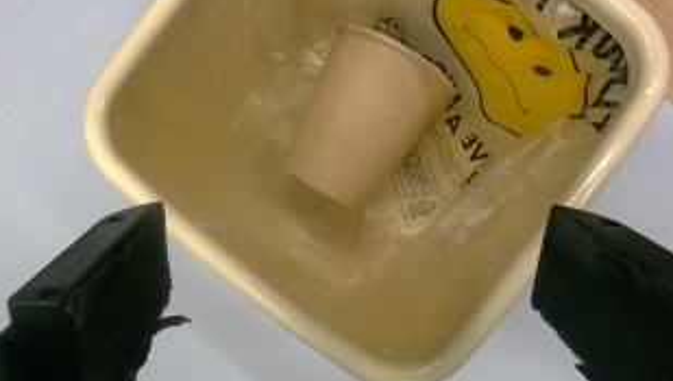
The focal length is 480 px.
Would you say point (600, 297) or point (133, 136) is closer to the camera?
point (600, 297)

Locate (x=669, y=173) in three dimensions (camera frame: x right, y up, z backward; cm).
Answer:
(21.4, 1.1, -32.0)

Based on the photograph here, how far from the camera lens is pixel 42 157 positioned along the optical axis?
29.5cm

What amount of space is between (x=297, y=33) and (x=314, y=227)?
0.12m

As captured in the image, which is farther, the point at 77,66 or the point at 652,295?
the point at 77,66

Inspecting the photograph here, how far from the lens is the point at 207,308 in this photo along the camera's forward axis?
0.29m

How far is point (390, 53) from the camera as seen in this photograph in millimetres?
234

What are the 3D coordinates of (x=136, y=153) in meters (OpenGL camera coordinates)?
(-0.074, 0.014, -0.169)

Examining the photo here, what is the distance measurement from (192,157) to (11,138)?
0.506ft

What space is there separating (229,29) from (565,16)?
0.13m

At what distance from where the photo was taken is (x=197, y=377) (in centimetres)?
28.6

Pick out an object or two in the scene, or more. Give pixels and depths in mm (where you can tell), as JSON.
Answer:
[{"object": "brown paper cup", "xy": [366, 112], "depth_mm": 240}, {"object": "clear plastic bag", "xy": [497, 79]}, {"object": "bin", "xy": [170, 79], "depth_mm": 187}]

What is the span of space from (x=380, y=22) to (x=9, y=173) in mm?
250

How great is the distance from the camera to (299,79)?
0.29 meters

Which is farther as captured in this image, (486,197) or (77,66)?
(77,66)

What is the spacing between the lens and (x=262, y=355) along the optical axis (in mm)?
290

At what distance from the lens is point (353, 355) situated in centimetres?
15.2

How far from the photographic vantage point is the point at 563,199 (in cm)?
16.3
